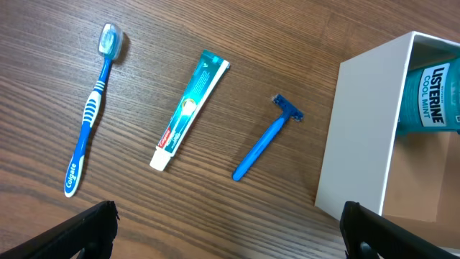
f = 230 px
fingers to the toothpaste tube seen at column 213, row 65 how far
Roughly 19.9 centimeters.
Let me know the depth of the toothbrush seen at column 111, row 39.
Roughly 23.5 centimeters.
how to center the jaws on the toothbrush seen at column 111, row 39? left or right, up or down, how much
12.1 centimeters to the left / 5.1 centimeters up.
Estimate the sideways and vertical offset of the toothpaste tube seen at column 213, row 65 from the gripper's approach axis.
1.9 centimeters to the left / 2.2 centimeters up.
